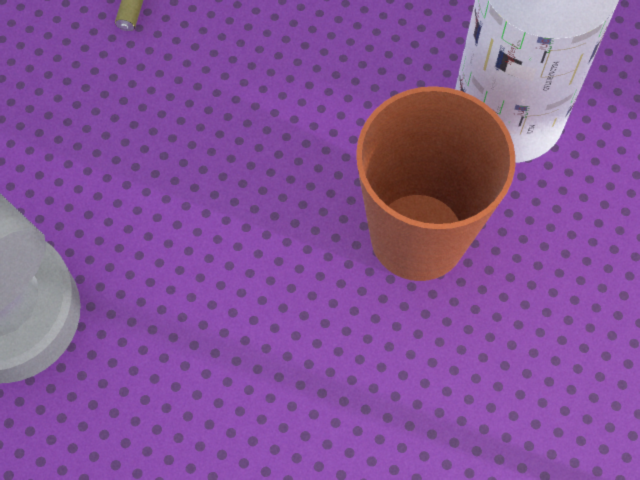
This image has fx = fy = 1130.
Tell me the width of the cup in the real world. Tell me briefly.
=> About 0.084 m, judging by the image.
